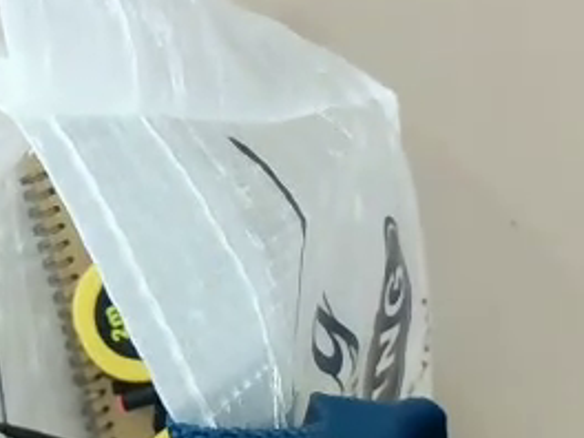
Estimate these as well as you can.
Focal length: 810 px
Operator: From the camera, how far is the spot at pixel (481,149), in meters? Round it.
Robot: 0.37 meters.
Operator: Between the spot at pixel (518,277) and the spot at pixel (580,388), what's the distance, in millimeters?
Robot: 61 millimeters.
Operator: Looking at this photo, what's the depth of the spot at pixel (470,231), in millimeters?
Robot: 369 millimeters.
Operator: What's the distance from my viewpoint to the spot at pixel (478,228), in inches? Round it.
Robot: 15 inches.
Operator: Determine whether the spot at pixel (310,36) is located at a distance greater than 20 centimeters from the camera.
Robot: Yes.
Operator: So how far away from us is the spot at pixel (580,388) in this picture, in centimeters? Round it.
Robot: 36 centimeters.
